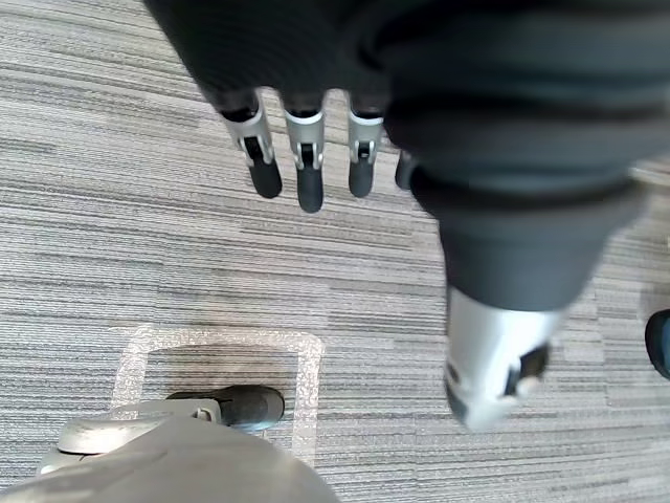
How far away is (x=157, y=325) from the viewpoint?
522 mm

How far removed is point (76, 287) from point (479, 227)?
0.639 metres

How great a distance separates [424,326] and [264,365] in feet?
1.031

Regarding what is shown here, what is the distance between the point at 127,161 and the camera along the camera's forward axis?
1.827 ft

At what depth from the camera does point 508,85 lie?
0.045m

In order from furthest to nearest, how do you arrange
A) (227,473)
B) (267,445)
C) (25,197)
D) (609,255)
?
(609,255) > (25,197) > (267,445) > (227,473)

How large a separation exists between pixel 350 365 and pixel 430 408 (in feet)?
0.585

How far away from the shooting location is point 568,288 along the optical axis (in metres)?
0.062

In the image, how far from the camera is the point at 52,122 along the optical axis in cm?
54.0

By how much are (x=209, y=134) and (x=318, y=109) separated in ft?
1.827

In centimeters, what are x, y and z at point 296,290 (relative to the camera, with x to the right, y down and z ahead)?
(-9.0, 5.7, 58.4)

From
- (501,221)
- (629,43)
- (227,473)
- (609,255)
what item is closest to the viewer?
(629,43)

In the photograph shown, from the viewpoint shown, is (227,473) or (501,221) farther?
(227,473)

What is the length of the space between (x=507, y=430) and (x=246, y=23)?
0.768 m

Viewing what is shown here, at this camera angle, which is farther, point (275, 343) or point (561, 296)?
point (275, 343)

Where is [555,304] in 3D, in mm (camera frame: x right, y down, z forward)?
(42, 9, 64)

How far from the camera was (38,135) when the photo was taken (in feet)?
1.739

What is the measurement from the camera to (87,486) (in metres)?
0.144

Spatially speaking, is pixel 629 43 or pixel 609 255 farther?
pixel 609 255

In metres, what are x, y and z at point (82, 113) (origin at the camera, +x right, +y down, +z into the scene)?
(-0.464, -0.257, 0.555)

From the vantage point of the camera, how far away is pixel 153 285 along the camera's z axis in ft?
1.742

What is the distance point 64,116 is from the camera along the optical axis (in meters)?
0.546

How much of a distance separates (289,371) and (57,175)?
1.677ft
